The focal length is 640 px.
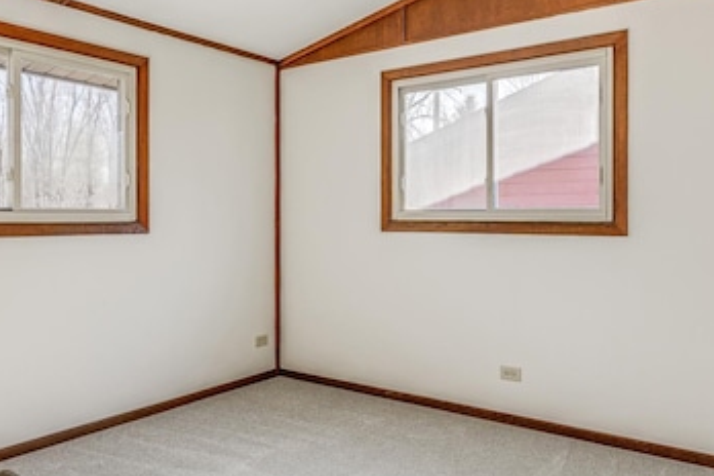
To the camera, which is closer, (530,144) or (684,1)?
(684,1)

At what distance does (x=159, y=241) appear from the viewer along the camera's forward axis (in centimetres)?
410

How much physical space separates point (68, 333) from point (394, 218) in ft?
6.97

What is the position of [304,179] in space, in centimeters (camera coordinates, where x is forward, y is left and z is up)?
(482, 39, 44)

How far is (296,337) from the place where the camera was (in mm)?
4937

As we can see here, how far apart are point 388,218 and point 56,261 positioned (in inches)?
81.4

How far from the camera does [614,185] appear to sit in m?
3.44

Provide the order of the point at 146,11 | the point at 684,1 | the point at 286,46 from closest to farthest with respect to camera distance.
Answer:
the point at 684,1 < the point at 146,11 < the point at 286,46

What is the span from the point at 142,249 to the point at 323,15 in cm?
191

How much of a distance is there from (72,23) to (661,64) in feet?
10.4

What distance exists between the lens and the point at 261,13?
4044 mm

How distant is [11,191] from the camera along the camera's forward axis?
336cm

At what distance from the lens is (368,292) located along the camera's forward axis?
4.49 meters

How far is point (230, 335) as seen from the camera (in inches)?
182

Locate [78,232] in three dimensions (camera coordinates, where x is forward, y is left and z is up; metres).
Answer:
(3.63, 1.57, 0.03)

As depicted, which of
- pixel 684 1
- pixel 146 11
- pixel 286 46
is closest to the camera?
pixel 684 1

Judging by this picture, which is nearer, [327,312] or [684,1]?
[684,1]

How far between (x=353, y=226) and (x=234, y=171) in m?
0.94

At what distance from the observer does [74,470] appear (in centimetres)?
314

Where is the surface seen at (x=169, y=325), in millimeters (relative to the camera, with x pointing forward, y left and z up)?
(4184, 1220, -562)

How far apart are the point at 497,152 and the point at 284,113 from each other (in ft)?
5.83

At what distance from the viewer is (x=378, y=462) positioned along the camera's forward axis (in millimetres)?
3273

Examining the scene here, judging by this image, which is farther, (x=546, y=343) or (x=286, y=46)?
(x=286, y=46)
